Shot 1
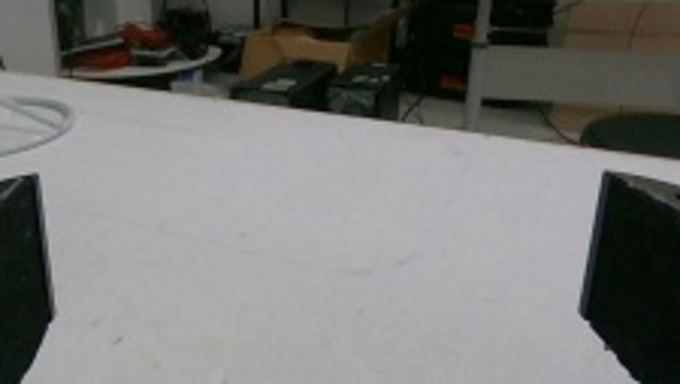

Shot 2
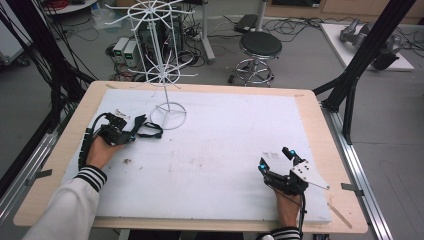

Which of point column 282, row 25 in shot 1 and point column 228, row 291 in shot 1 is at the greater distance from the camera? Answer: point column 282, row 25 in shot 1
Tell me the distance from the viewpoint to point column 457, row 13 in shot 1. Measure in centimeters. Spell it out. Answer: two hundred sixty-seven centimetres
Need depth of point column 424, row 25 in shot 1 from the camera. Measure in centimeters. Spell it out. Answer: two hundred seventy-four centimetres
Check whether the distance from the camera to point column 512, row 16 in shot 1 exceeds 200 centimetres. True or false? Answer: true
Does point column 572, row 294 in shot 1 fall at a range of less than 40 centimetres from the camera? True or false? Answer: true
